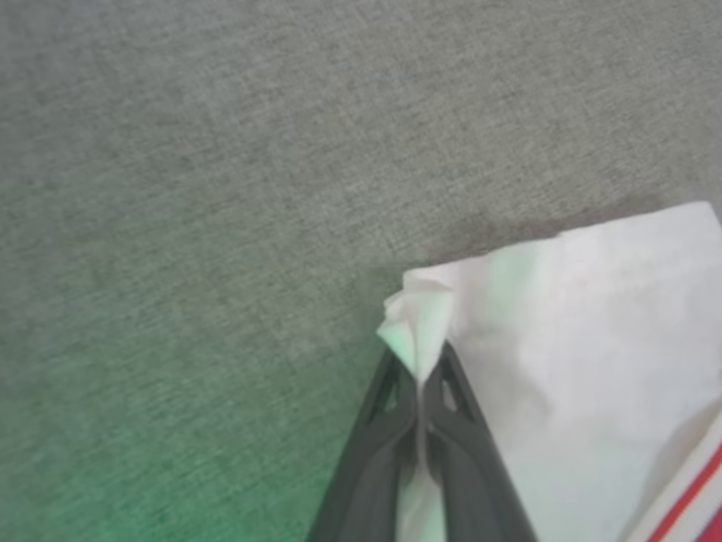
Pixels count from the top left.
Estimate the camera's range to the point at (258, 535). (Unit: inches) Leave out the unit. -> 4.2
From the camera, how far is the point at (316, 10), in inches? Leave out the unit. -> 4.7
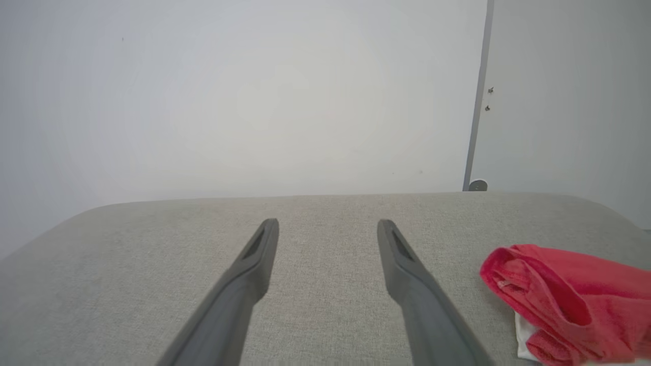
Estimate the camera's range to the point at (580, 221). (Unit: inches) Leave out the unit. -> 12.5
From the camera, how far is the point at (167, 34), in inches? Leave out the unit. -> 20.2
